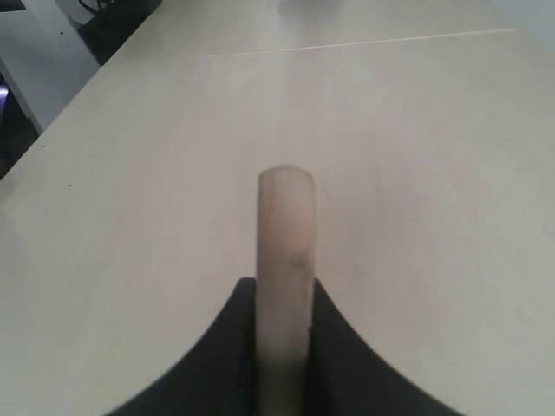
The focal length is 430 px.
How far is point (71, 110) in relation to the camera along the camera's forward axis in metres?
0.621

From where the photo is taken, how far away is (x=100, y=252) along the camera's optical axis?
0.380 meters

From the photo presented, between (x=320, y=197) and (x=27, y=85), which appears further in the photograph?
(x=27, y=85)

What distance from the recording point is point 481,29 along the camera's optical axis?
0.699 metres

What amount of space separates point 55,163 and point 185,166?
0.539 ft

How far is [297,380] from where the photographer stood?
88mm

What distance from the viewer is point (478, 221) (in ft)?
1.186

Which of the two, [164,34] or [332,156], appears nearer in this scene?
[332,156]

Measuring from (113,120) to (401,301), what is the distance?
0.449m

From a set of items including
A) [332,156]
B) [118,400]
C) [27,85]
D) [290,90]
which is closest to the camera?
[118,400]

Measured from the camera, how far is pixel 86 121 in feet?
1.930

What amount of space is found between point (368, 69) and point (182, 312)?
0.453m

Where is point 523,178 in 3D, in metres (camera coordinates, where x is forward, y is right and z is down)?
(0.398, 0.228, -0.012)

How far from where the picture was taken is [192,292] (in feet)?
1.099

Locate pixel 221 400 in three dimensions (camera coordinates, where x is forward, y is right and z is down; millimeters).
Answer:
(64, -8, 31)

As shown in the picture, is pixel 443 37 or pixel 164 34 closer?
pixel 443 37

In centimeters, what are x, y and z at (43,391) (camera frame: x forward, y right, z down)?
(28.4, -15.3, 13.2)

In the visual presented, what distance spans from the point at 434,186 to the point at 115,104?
1.495ft

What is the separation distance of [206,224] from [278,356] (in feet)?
1.036

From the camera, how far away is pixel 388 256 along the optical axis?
1.125 ft

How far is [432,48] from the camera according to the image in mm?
656

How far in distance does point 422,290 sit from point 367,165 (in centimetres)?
16.2

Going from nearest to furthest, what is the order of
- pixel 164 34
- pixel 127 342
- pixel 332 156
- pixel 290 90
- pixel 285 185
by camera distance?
pixel 285 185, pixel 127 342, pixel 332 156, pixel 290 90, pixel 164 34
